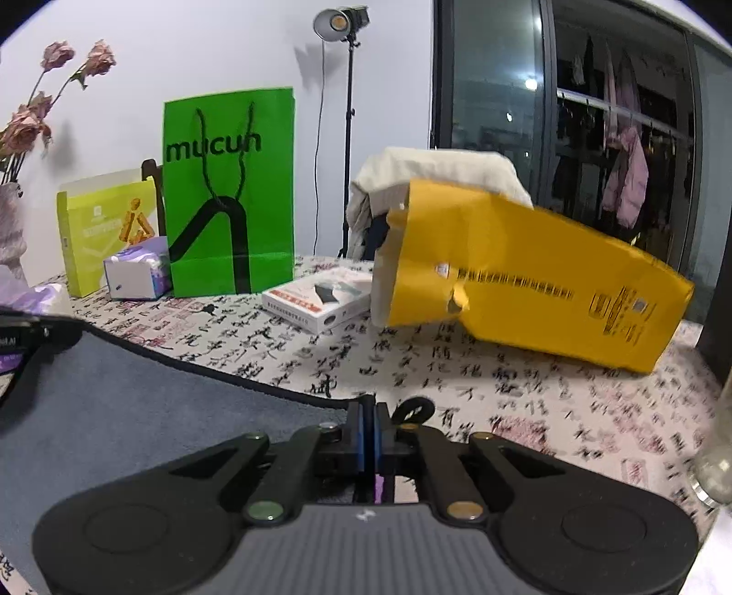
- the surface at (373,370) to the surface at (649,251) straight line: 385 cm
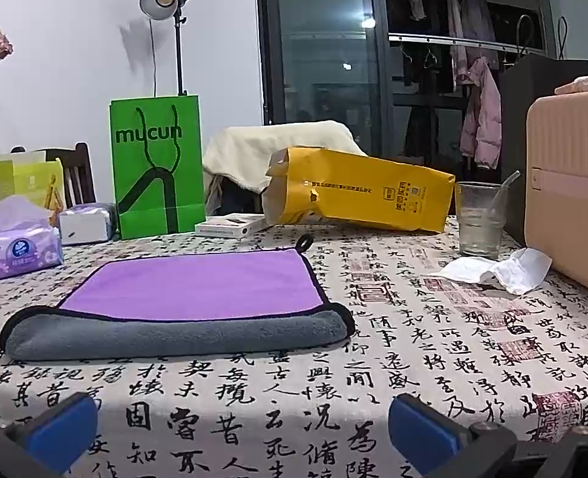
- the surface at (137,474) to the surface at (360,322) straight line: 23 cm
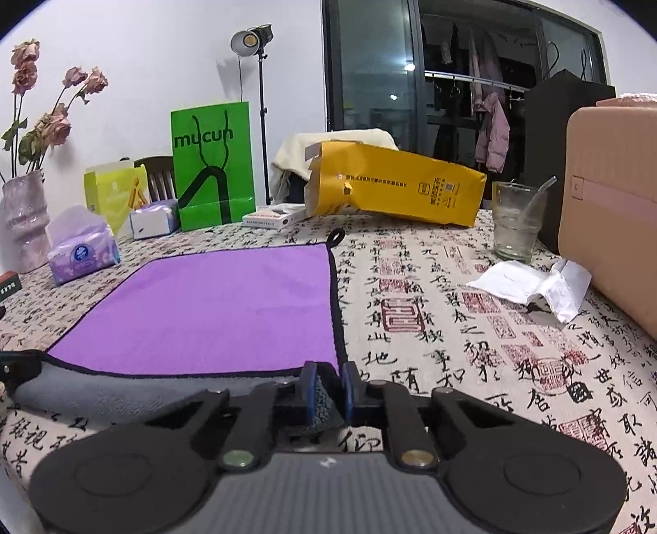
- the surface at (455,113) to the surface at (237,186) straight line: 309 cm
